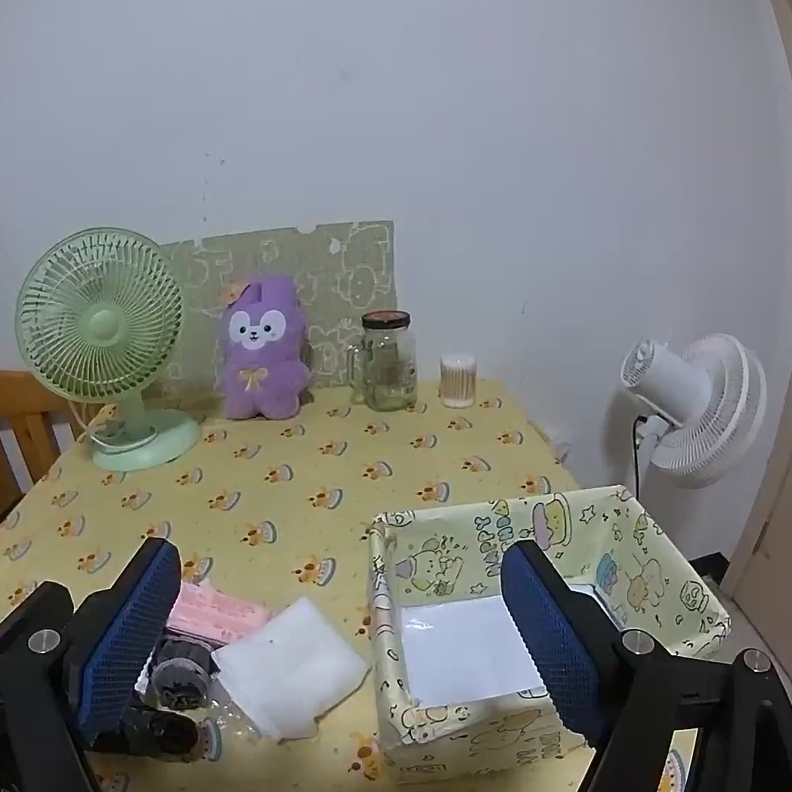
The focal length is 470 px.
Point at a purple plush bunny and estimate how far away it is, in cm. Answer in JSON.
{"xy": [265, 321], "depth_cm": 68.1}
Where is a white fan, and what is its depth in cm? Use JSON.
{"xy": [706, 393], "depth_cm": 60.2}
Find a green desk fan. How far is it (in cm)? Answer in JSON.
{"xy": [101, 301], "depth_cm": 46.8}
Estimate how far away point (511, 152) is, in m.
0.640
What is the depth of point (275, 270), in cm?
72.2
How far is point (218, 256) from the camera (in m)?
0.709
